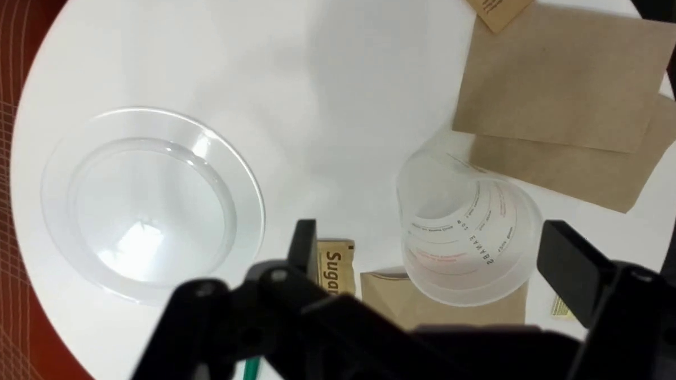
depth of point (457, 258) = 36.6 cm.
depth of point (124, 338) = 40.1 cm.
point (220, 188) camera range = 35.3 cm.
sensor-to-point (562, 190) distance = 37.4 cm.
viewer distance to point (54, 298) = 38.0 cm.
